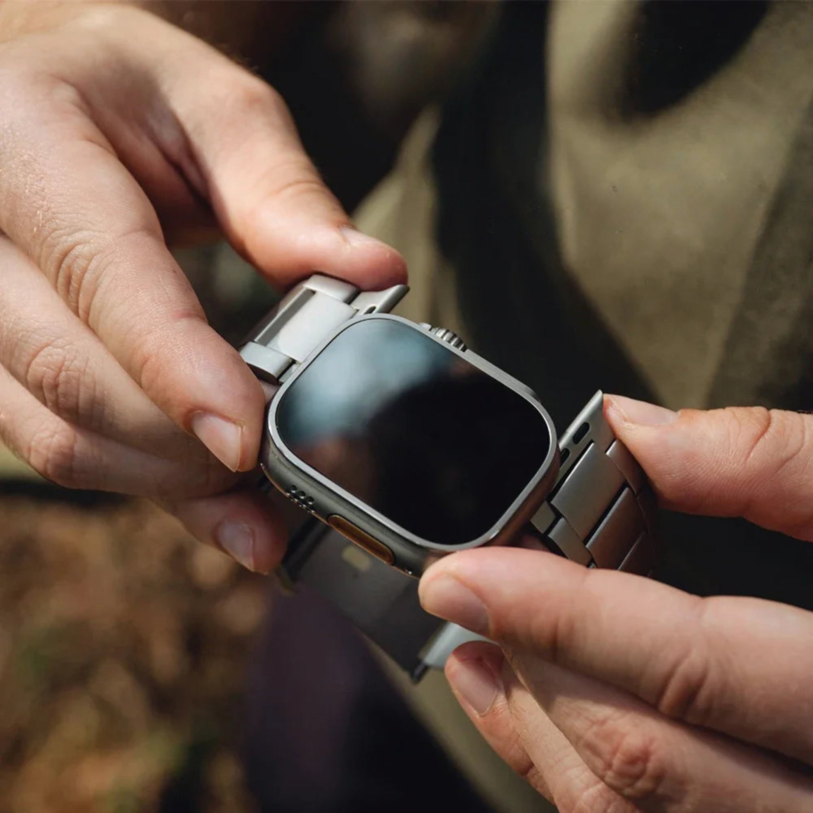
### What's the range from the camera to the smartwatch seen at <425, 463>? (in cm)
21.0 cm

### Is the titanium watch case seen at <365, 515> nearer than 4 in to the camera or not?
no

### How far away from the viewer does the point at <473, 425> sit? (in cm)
21.4 cm

